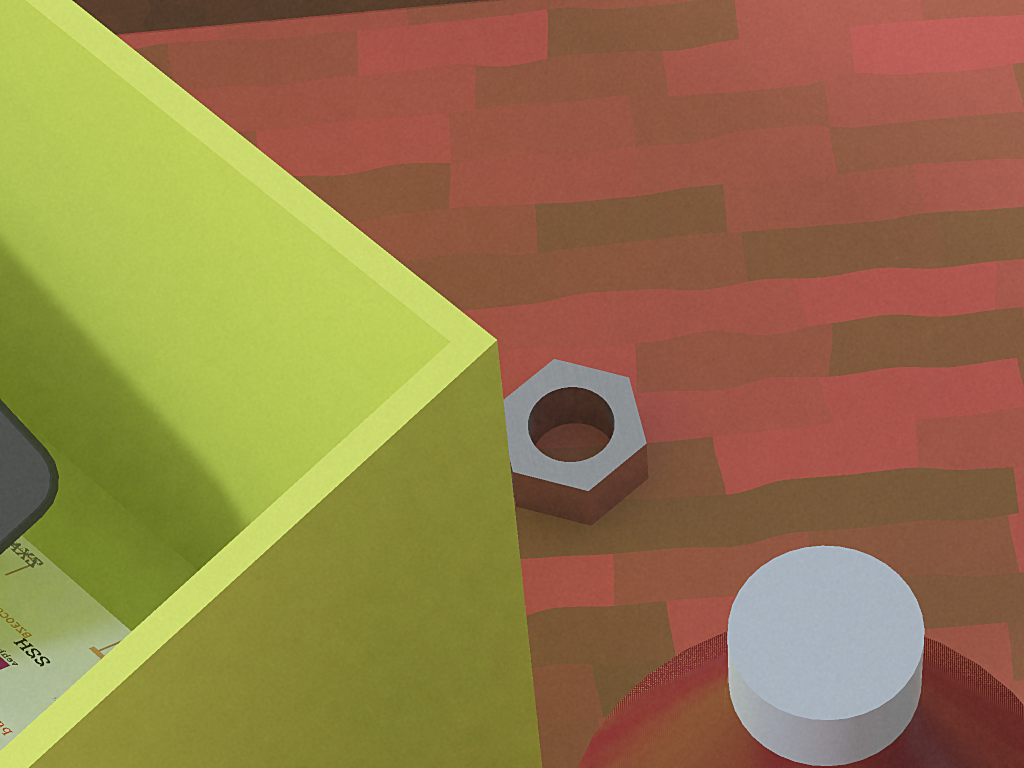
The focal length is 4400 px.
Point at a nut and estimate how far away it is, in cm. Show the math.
Pixel: (591, 476)
Edge pixels: (568, 362), (585, 523)
Span in the image = sqrt((585 - 568)**2 + (523 - 362)**2) = 162 px
Actual span ~ 3.8 cm
Depth = focal length * actual span / span in the image = 4400 * 3.8 / 162 = 103.2 cm
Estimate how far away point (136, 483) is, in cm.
102.3
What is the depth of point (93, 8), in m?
1.55
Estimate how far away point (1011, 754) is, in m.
0.72
